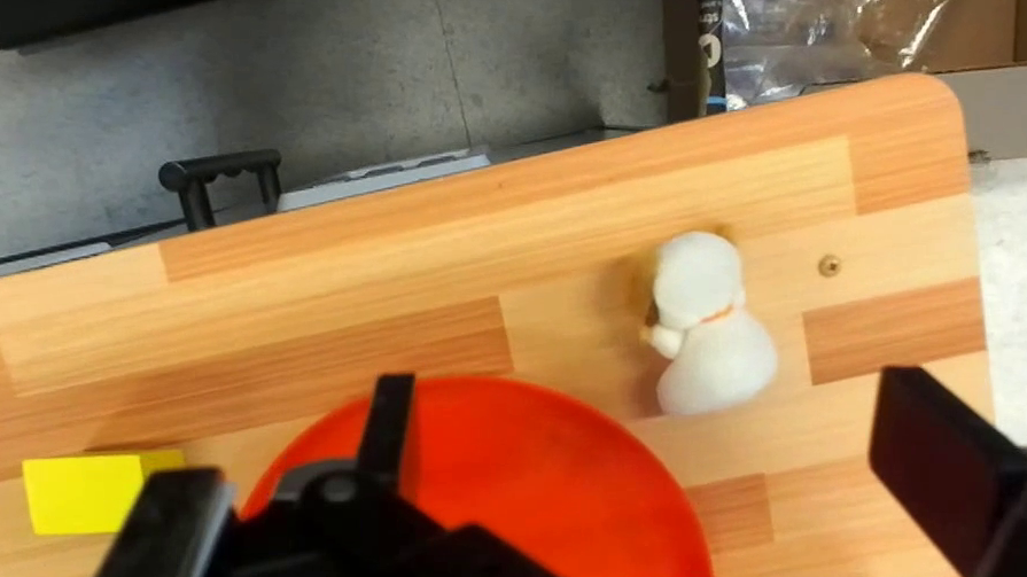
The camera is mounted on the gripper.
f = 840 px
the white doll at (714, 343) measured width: 3.3 cm.
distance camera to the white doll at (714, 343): 28.3 cm.
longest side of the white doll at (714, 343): 6.1 cm.
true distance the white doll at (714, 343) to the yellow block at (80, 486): 22.3 cm.
